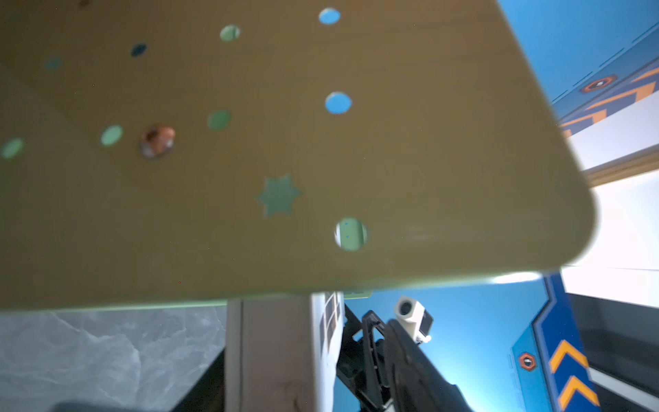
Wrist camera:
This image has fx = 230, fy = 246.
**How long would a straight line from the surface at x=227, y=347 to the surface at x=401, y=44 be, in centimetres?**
8.7cm

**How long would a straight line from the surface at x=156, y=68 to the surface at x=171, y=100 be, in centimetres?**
1.6cm

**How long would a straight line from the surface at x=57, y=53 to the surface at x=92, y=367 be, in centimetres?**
35.3cm

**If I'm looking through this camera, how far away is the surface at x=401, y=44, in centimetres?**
6.1cm

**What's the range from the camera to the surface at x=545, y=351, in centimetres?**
63.9cm

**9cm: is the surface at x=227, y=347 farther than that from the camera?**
no

